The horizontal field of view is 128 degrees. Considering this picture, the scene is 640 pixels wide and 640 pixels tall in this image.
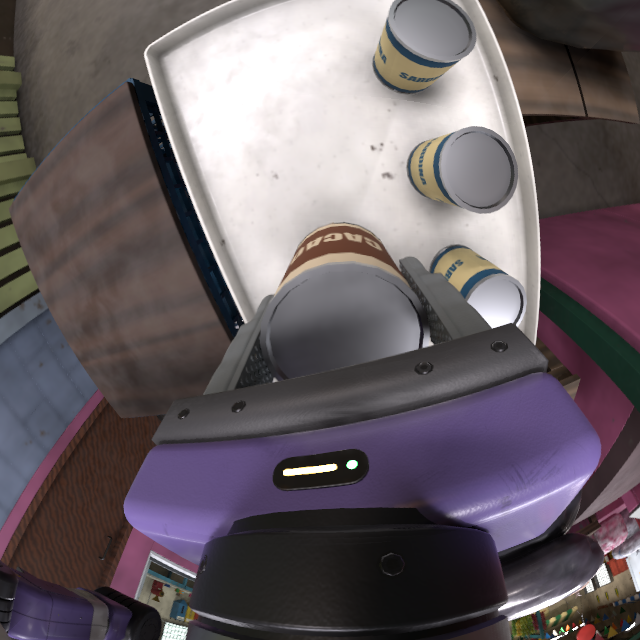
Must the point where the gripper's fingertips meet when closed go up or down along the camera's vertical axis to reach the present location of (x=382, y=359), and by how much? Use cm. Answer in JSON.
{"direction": "down", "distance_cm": 2.8}

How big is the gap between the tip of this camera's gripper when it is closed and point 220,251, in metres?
0.13

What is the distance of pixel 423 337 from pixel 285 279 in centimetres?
7.0

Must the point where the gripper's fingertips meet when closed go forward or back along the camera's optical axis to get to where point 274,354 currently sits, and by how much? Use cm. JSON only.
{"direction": "back", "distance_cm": 4.5}

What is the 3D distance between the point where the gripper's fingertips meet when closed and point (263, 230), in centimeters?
11.4

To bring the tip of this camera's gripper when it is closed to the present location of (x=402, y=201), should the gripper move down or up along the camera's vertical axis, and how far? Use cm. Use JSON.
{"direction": "up", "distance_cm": 8.7}

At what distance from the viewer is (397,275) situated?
123 mm

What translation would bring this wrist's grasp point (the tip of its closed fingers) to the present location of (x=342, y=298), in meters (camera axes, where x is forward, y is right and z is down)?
(-0.061, -0.004, 0.009)

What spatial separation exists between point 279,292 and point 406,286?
0.05 m

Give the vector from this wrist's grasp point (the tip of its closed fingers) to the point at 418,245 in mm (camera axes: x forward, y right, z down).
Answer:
(66, 77, -51)

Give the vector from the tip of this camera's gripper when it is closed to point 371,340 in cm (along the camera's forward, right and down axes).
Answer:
(-5.2, 1.0, 2.7)

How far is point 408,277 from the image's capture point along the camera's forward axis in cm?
15.3

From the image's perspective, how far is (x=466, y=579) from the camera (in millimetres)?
24

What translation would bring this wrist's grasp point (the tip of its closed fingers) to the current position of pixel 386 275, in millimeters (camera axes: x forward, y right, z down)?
(-70, 13, 0)

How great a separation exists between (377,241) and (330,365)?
9.4 cm

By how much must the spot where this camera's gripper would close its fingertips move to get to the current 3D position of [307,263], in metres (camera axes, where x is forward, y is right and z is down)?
(-0.056, -0.020, -0.008)

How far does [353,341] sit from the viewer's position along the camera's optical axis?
0.13m

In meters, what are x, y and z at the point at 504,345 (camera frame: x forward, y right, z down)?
(0.061, 0.046, 0.006)

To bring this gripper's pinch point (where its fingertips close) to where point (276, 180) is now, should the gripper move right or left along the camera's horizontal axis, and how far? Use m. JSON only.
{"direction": "left", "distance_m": 0.052}

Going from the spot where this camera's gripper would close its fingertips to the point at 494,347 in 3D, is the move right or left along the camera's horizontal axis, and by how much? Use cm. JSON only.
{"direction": "right", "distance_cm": 2.9}
